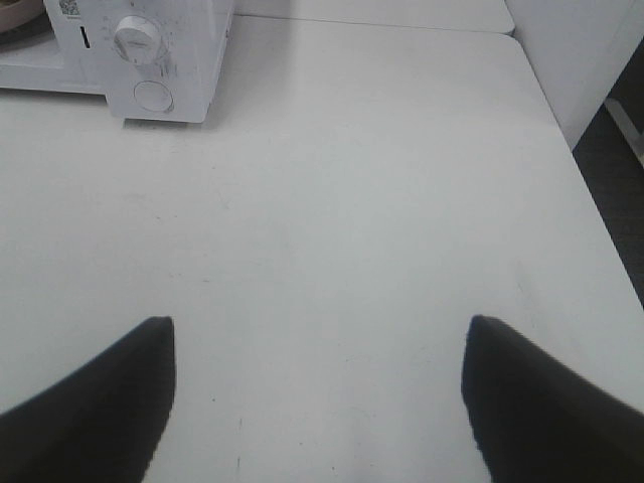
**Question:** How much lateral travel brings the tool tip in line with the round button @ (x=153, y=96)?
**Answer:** Left 15 centimeters.

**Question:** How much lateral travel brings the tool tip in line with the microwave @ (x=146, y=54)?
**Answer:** Left 14 centimeters.

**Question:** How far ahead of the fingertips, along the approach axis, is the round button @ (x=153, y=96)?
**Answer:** 39 centimeters.

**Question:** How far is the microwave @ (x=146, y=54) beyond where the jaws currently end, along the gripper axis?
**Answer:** 35 centimeters.

